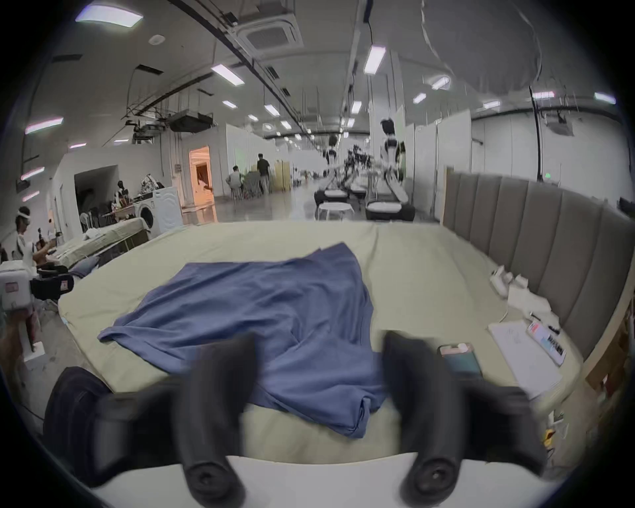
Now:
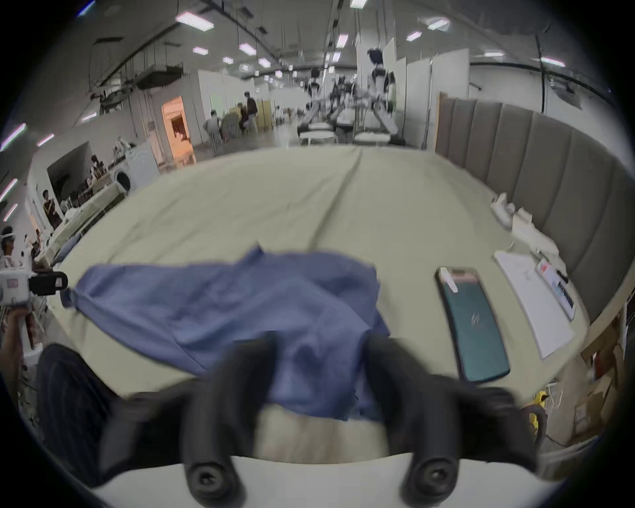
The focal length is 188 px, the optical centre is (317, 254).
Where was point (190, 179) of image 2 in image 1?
[219, 240]
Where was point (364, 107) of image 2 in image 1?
[376, 174]
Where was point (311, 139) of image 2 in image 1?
[329, 211]
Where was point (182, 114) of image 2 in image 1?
[207, 163]
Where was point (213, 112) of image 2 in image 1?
[236, 167]
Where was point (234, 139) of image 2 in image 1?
[254, 197]
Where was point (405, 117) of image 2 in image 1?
[414, 183]
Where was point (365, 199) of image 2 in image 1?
[382, 284]
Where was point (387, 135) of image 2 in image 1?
[398, 204]
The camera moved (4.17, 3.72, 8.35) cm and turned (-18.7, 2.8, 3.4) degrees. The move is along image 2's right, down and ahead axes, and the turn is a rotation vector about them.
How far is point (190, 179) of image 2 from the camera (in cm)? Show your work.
Match in image 1: (219, 240)
Lens distortion: too large to triangulate
Depth by eye ≈ 70.2 cm
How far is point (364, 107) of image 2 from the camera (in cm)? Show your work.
Match in image 1: (376, 174)
Lens distortion: too large to triangulate
Depth by eye ≈ 285.2 cm
